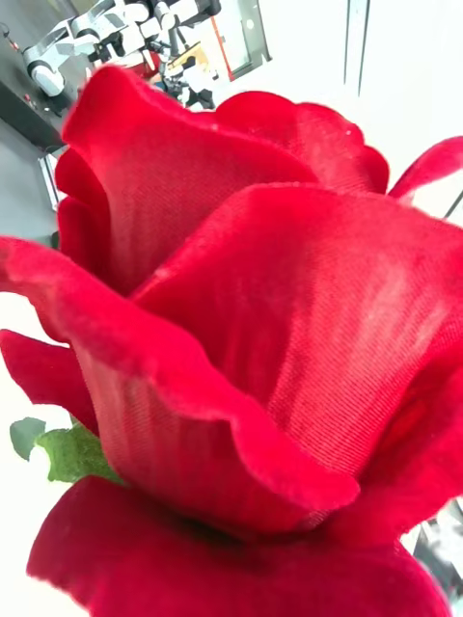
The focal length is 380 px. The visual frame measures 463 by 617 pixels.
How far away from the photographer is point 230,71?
20.954ft

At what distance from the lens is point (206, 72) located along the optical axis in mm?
3507

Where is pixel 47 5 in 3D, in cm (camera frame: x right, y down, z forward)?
(-171.4, -287.0, 353.3)

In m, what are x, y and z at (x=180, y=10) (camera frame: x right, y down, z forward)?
(-0.265, -1.634, 2.041)

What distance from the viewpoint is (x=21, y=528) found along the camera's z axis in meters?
0.36

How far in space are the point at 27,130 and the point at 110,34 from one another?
0.74 m

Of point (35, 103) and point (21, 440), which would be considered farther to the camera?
point (35, 103)

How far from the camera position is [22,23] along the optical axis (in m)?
2.63

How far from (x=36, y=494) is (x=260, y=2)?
289.16 inches

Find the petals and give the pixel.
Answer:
[240,337]

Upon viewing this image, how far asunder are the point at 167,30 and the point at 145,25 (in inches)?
4.80

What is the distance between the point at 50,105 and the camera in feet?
7.89

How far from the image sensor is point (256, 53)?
6296 millimetres

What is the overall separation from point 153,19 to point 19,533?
2.50 meters

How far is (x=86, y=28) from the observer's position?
2.10 m

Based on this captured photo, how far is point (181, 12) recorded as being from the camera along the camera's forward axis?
6.734 feet
